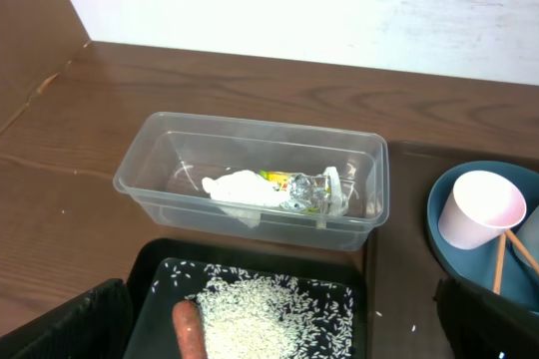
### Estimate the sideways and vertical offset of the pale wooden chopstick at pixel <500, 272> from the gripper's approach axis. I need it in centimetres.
right: 26.1 cm, down: 19.6 cm

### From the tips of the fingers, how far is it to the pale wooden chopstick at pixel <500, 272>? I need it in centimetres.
39.6 cm

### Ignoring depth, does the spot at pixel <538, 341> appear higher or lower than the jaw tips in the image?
lower

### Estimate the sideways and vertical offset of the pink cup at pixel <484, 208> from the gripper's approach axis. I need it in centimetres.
right: 24.5 cm, down: 13.0 cm

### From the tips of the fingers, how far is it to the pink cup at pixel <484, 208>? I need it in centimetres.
38.3 cm

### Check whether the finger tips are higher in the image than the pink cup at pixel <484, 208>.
no

